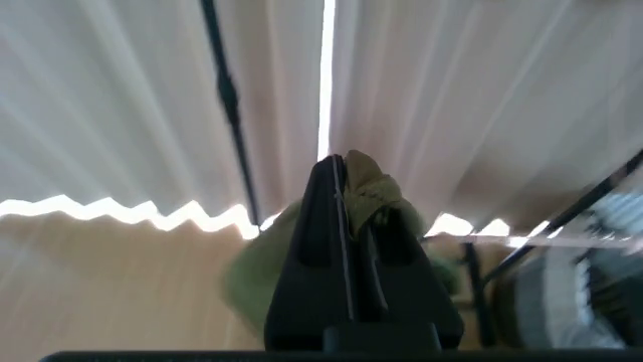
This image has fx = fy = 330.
How far back from the lens is the point at (236, 94), in centimetres? Number only.
54.5
Calculate the distance from the point at (213, 175) to the point at (236, 94). Answer in centimetres. Number only.
60.2
Could you estimate how far the point at (150, 285) is from the camera, in centimetres? Number only.
118.9
For this image, determine the depth of the point at (180, 201). Answer in centimetres. Number only.
128.5
What distance is there between the point at (180, 201) and the point at (71, 182), in centimetres? Number only.
37.1
Checking: how far is the point at (71, 182) from my camera right now, in centimetres? Number only.
118.3
